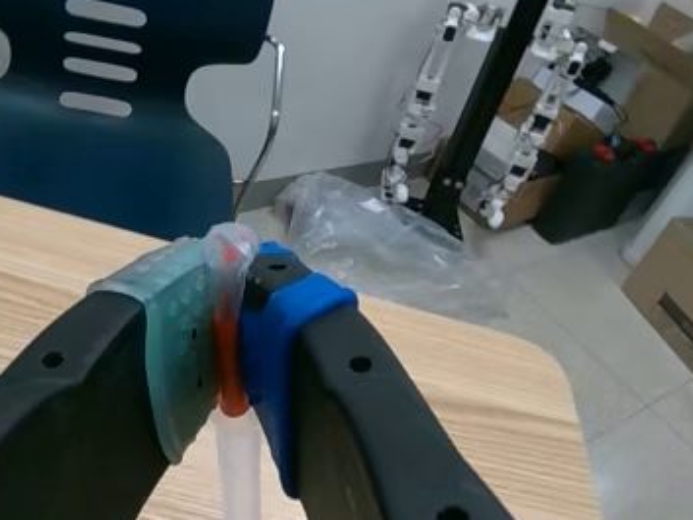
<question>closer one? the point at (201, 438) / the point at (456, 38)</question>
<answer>the point at (201, 438)</answer>
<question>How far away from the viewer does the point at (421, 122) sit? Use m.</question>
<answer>1.75 m</answer>
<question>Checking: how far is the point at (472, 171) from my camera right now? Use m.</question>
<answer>1.97 m</answer>
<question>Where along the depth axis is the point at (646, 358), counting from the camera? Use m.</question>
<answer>1.81 m</answer>
